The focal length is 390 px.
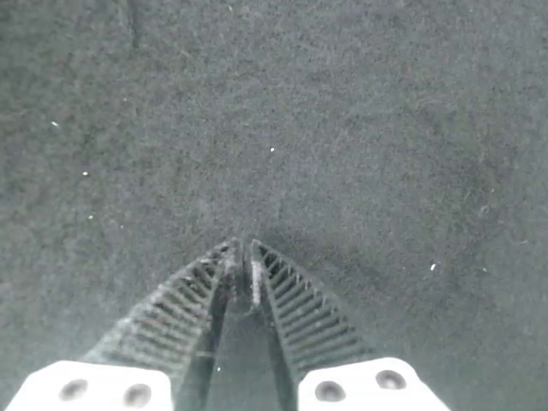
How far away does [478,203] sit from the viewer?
0.161 meters

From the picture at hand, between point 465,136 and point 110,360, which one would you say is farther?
point 465,136

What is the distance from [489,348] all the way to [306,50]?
0.469 feet

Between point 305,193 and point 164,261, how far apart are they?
0.060 metres

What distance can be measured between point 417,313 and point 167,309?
4.05 inches

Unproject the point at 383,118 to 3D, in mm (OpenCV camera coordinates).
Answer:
(41, -35, 156)

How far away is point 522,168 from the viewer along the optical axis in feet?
0.536

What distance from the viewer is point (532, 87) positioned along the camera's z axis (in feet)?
0.537

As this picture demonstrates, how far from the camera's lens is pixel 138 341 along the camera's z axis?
91 mm

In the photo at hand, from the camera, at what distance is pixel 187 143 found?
0.149 meters

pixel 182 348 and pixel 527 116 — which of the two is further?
pixel 527 116

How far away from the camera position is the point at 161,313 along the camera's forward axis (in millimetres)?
98

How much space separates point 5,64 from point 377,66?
0.141m

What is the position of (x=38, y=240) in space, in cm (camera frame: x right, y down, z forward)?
(-9.0, 1.3, 14.3)

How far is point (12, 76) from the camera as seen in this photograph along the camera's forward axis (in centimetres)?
14.2

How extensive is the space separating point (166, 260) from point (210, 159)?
0.042 metres

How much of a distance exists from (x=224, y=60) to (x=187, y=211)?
0.060 metres

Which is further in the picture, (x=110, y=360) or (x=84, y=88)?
(x=84, y=88)

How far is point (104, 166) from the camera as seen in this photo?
0.478 feet

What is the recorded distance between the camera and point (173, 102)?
14.8 cm

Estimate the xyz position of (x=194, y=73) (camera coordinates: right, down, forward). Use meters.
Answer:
(-0.034, -0.051, 0.149)
